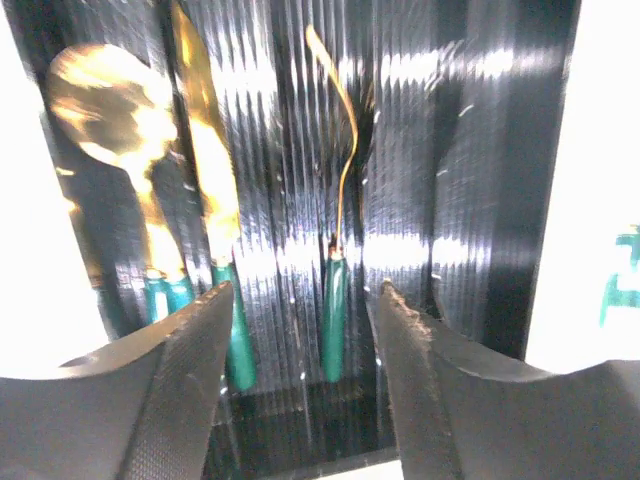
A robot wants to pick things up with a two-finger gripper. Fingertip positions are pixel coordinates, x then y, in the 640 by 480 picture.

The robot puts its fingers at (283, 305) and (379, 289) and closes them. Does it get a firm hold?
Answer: No

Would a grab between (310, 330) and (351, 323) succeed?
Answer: Yes

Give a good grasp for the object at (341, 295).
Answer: [[303, 319], [358, 313]]

